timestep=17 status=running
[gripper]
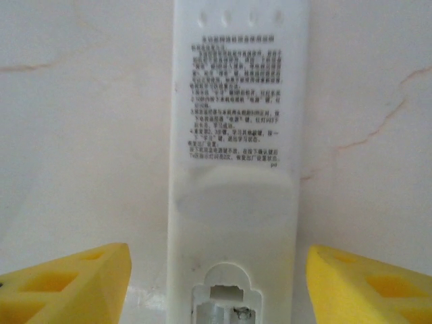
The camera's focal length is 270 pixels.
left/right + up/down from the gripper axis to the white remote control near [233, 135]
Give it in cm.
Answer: 0.5 cm right, then 3.8 cm up
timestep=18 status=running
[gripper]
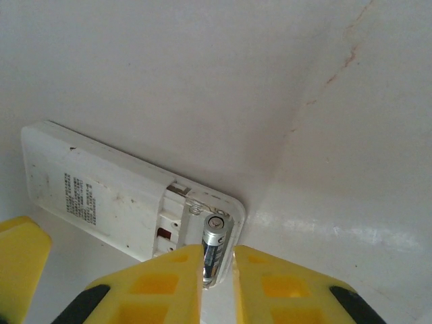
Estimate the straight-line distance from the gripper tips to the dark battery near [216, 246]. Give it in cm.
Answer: ~2.0 cm
